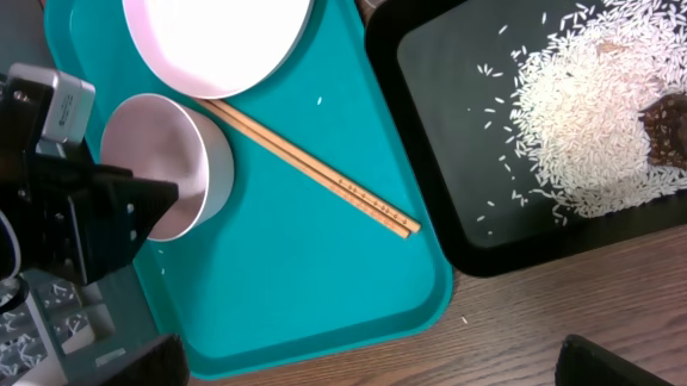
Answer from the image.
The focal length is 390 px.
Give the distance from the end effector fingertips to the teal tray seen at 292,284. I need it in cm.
25.7
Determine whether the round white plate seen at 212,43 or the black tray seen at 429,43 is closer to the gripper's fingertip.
black tray
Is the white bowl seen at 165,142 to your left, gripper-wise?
Yes
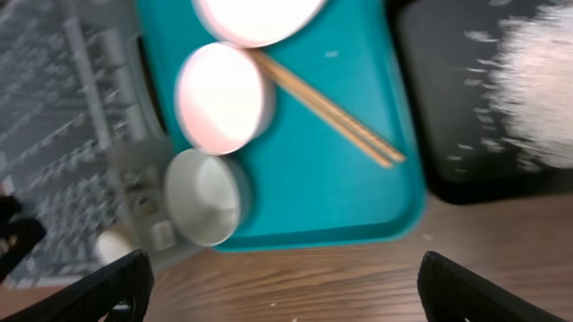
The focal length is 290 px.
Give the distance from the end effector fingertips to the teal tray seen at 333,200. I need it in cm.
23.0
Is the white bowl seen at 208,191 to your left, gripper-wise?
Yes
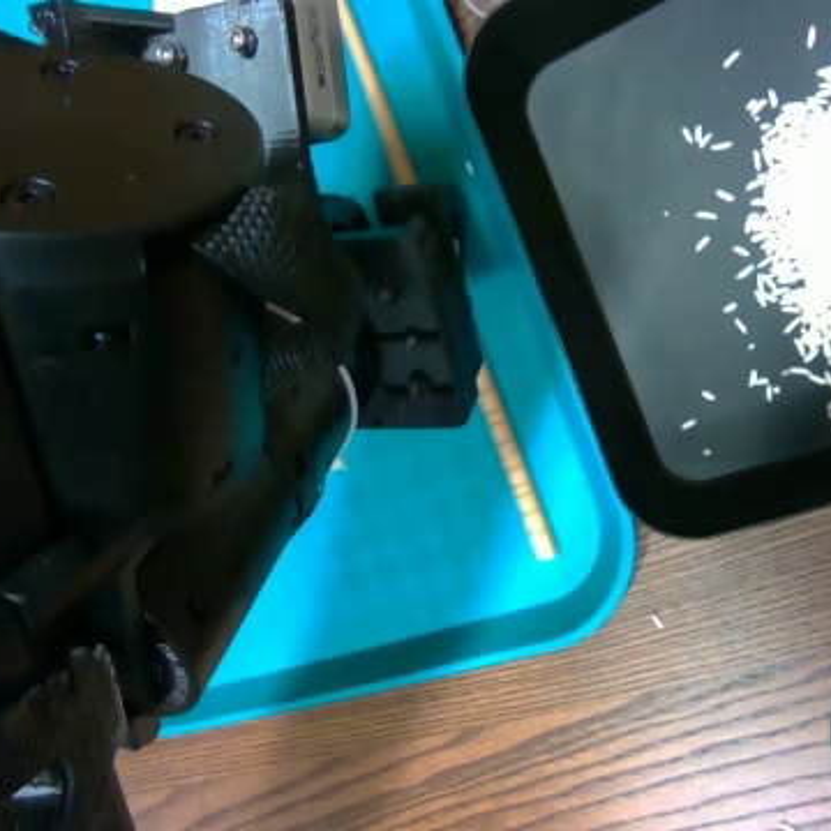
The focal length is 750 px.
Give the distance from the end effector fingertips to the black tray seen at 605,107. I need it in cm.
23.3
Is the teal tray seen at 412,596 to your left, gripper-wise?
Yes
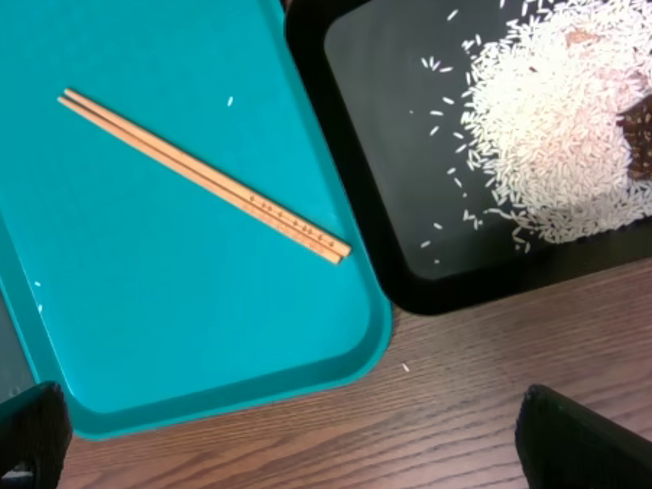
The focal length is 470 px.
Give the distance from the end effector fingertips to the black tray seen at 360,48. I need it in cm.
23.3
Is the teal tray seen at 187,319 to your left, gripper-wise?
Yes
